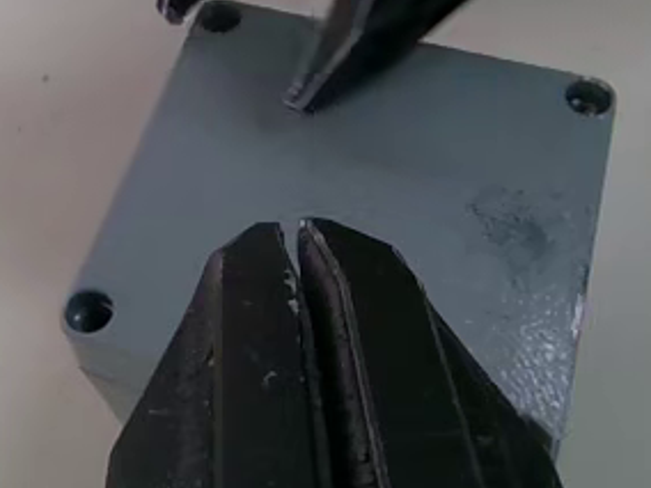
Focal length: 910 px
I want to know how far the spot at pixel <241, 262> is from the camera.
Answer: Approximately 80 mm.
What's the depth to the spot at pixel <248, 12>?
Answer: 159 mm.
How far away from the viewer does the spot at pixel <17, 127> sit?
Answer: Close to 222 mm.
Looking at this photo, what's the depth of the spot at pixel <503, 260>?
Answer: Its depth is about 143 mm.
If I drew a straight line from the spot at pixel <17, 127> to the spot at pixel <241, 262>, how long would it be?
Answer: Looks like 161 mm.
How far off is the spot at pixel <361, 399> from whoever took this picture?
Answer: The camera is 67 mm from the spot at pixel <361, 399>.
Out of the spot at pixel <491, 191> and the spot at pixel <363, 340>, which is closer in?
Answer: The spot at pixel <363, 340> is nearer the lens.
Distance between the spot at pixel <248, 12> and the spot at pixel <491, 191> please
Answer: Approximately 53 mm.
